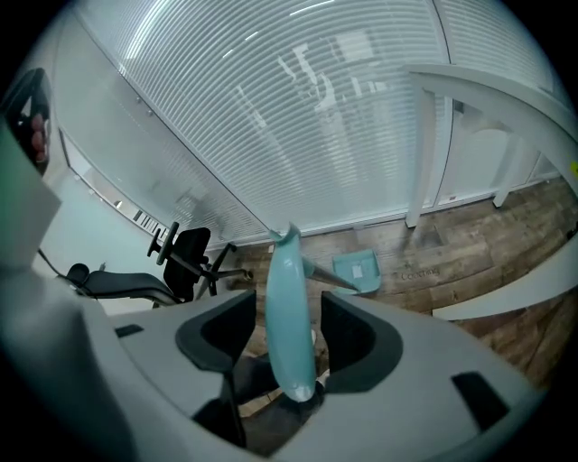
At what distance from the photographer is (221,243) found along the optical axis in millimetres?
1272

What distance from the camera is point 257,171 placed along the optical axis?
1.994 feet

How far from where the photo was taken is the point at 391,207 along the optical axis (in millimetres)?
669

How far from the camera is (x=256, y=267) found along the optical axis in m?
1.006

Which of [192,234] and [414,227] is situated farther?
[192,234]

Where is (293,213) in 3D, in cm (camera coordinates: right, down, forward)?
(2.1, -8.9, 82.2)

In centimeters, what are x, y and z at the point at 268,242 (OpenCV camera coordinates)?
(-16.9, 11.5, 108.6)

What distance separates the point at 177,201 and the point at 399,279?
4.802 feet

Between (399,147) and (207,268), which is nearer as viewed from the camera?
(399,147)

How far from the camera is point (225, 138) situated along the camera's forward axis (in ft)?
1.569

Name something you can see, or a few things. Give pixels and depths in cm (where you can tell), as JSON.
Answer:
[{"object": "pan", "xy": [356, 272], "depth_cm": 67.9}, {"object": "handle", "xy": [290, 307]}]

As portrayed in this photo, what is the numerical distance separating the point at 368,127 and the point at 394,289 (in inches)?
28.39

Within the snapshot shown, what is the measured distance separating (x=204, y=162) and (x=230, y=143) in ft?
0.629

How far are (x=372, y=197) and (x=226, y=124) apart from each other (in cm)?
75.5

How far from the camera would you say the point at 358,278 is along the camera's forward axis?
2.147 ft

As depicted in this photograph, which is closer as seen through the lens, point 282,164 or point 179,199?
point 282,164

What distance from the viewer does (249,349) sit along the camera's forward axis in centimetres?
67.7

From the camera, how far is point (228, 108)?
0.380 metres
